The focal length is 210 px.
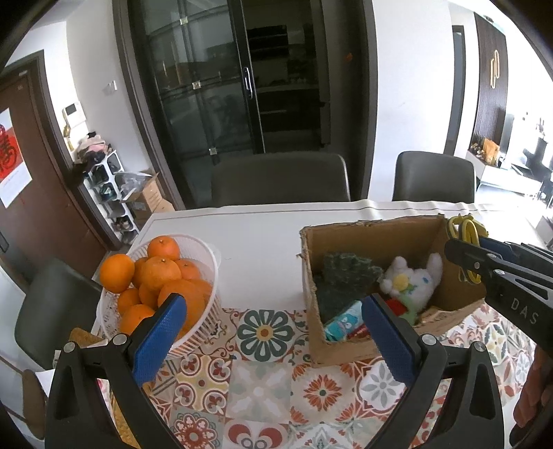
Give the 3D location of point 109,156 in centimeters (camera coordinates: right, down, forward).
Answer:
(-123.8, -59.3, 116.4)

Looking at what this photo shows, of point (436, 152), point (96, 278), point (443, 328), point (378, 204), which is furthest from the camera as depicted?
point (96, 278)

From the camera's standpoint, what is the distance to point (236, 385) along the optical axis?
258mm

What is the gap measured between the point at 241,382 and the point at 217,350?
0.07m

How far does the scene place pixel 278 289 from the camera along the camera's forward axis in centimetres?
37.8

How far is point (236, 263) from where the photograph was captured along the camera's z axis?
43.4cm

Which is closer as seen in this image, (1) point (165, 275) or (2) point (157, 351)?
(2) point (157, 351)

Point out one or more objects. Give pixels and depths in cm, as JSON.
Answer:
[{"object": "small blue printed packet", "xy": [342, 326], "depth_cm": 25.5}, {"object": "white basket", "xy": [204, 321], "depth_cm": 28.3}, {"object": "white plush toy", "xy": [413, 280], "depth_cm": 26.8}, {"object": "patterned tablecloth", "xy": [263, 383], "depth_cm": 25.9}]

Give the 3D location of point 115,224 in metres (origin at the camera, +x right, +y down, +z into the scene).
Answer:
(-1.419, -0.092, 1.522)

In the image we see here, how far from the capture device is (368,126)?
1.09 m

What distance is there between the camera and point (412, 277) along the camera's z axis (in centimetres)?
27.2

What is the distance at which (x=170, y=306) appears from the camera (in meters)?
0.09

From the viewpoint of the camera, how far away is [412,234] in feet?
0.89

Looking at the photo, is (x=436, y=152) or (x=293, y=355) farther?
(x=436, y=152)

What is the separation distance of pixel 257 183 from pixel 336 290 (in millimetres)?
362

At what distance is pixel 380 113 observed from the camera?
1.01 metres

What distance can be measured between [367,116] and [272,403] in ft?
4.60

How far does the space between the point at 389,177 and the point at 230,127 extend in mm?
1155
